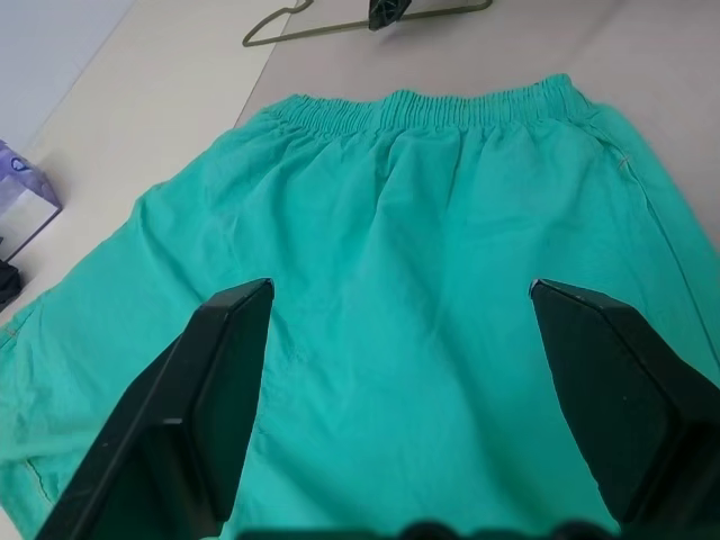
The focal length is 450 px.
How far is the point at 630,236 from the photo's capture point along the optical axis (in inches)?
7.91

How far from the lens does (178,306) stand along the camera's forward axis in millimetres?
304

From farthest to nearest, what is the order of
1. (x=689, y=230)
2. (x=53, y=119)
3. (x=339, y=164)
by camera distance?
(x=53, y=119), (x=339, y=164), (x=689, y=230)

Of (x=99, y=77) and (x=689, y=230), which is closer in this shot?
(x=689, y=230)

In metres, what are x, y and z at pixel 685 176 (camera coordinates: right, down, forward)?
(0.157, -0.047, 0.209)

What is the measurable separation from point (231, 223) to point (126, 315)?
10.6 centimetres

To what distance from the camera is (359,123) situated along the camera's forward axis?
30.2 centimetres

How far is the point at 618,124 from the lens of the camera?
9.15 inches

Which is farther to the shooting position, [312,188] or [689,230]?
[312,188]

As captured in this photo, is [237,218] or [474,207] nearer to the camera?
[474,207]

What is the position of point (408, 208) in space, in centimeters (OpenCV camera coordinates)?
(2.9, -3.6, 25.1)

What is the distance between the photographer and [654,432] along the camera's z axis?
65 mm

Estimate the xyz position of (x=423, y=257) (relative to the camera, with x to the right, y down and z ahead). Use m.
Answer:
(0.035, -0.008, 0.238)

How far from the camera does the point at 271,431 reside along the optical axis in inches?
9.00

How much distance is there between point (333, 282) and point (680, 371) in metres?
0.200

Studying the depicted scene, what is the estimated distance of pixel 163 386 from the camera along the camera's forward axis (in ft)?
0.210

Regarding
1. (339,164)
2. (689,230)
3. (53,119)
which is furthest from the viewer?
(53,119)

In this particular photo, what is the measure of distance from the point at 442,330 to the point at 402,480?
71 millimetres

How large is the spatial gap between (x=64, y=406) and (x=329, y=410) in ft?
0.683

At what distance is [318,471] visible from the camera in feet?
0.682

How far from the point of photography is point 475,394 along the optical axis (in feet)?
0.647

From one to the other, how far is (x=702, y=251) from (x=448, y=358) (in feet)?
0.388

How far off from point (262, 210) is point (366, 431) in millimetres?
164
